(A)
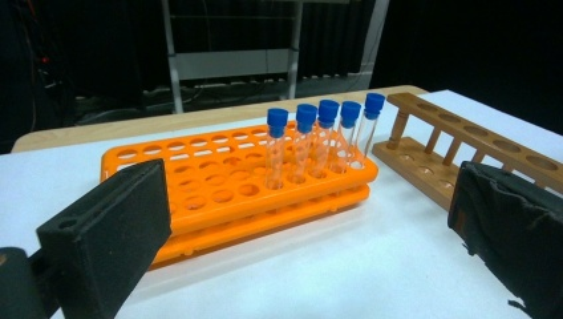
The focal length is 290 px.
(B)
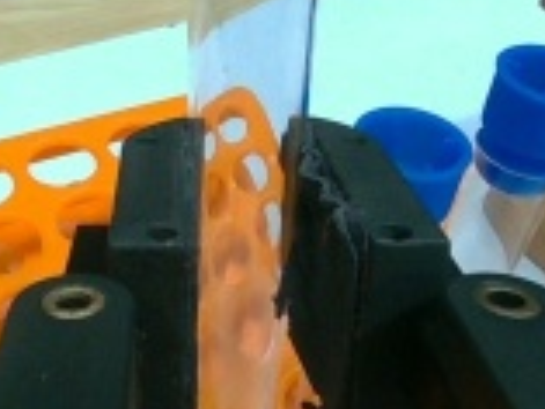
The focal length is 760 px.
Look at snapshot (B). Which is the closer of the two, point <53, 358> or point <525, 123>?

point <53, 358>

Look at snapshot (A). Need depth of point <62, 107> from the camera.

1.48 metres

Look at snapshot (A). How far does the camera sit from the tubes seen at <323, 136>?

0.24 metres

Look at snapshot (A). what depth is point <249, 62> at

1.82 metres

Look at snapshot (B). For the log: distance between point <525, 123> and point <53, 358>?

0.08 metres

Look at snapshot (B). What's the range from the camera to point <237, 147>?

0.07 metres

